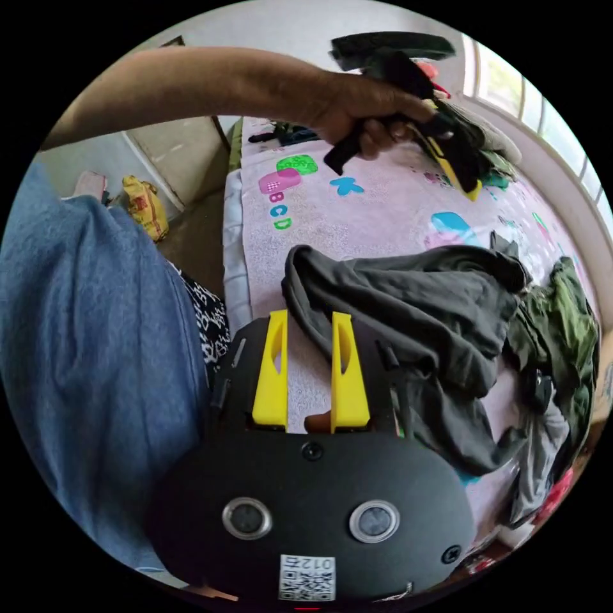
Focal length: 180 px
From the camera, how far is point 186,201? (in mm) 1819mm
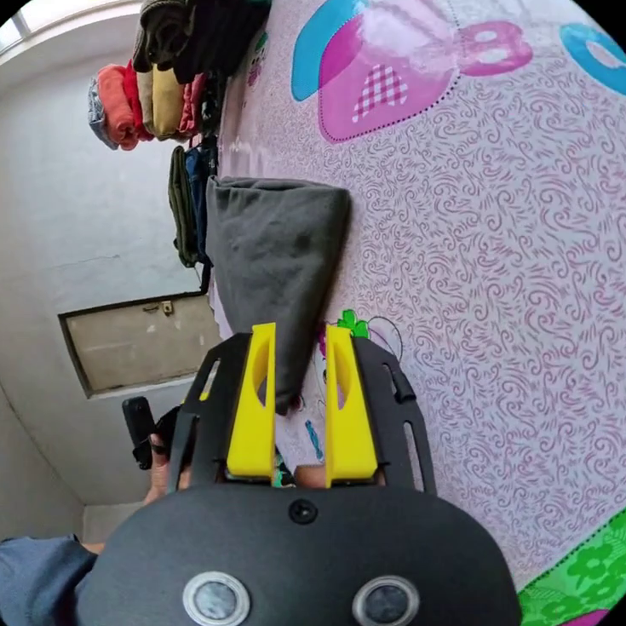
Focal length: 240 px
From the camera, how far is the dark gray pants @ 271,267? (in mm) 235mm
